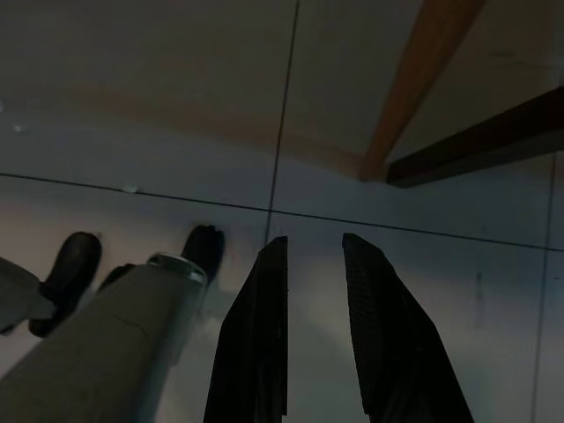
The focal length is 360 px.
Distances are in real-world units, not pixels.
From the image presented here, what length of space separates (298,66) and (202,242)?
0.400 metres

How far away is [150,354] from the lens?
0.563 feet

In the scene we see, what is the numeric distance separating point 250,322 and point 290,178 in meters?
0.623

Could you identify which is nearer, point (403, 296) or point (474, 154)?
point (403, 296)

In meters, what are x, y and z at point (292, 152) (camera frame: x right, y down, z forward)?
(0.021, -0.113, 0.696)

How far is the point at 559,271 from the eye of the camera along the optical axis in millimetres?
728

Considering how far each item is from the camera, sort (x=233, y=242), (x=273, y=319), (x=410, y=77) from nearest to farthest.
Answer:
(x=273, y=319)
(x=410, y=77)
(x=233, y=242)

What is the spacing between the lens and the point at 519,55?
813 mm

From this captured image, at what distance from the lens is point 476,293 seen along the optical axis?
0.701 m

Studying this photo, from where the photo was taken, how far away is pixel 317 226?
68.1cm

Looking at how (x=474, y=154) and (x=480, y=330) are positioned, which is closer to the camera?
(x=474, y=154)

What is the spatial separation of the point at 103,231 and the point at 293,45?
519mm

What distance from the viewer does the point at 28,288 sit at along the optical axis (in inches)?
20.14

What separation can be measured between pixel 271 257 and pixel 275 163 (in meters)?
0.612

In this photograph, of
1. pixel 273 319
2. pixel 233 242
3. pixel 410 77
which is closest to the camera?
pixel 273 319

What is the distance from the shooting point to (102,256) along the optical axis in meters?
0.642

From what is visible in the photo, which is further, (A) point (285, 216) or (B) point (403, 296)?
(A) point (285, 216)

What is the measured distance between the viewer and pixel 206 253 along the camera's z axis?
651 mm

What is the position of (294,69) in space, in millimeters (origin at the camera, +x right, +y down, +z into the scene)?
(28, -285, 716)

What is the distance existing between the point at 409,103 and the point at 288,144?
11.45 inches

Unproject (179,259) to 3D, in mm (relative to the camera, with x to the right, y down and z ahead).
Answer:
(-89, 44, 311)

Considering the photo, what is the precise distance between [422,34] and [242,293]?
369 mm

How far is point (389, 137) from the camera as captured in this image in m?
0.536
